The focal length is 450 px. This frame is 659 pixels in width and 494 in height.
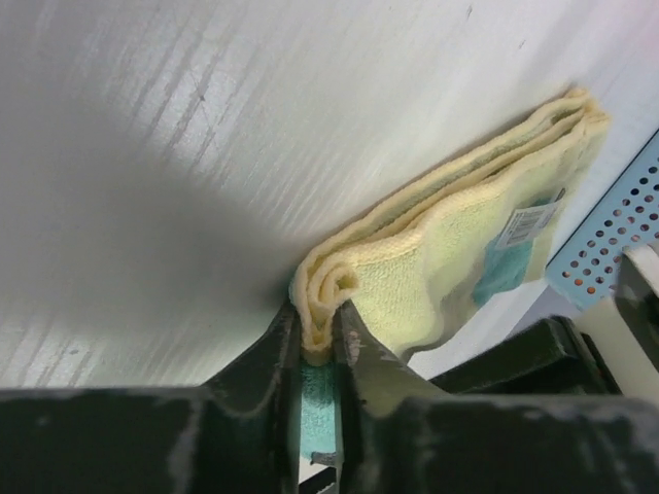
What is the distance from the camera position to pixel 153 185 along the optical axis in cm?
8.2

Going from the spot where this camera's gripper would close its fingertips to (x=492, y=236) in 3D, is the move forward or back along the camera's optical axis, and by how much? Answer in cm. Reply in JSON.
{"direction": "forward", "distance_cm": 4.8}

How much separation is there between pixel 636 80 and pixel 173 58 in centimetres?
33.6

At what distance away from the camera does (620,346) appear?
0.19 m

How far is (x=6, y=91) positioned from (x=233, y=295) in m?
0.07

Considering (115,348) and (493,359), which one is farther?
(493,359)

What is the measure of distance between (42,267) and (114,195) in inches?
0.69

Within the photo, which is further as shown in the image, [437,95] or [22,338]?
[437,95]

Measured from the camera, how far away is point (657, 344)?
0.17 m

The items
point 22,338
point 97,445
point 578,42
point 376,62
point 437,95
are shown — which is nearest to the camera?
point 97,445

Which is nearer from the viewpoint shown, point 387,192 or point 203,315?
point 203,315

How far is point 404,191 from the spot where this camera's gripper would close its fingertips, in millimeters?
48

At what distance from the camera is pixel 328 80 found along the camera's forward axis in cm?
9.8

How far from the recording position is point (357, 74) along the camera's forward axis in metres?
0.10

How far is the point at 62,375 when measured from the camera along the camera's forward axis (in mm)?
94

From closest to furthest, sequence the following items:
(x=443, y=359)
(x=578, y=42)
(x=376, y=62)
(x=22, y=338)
(x=22, y=338) → (x=376, y=62) → (x=578, y=42) → (x=443, y=359)

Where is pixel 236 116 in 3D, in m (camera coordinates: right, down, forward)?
(-0.018, -0.025, 0.086)

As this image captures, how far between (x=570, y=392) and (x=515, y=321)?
0.51 metres

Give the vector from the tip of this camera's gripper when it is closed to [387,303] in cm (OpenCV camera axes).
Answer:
(2.5, 0.2, 1.5)

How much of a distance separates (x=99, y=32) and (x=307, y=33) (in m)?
0.04

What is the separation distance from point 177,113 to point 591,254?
0.55 metres

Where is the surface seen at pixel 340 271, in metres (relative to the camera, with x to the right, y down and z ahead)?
(0.003, 0.007, 0.134)

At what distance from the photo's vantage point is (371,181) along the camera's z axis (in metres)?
0.14

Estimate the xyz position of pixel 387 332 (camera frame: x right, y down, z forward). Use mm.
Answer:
(23, 35, 181)

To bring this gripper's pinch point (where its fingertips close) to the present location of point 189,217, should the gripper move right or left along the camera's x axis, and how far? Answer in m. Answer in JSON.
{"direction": "left", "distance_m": 0.025}

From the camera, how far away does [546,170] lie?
0.19 meters

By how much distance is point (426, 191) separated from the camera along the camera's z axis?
159mm
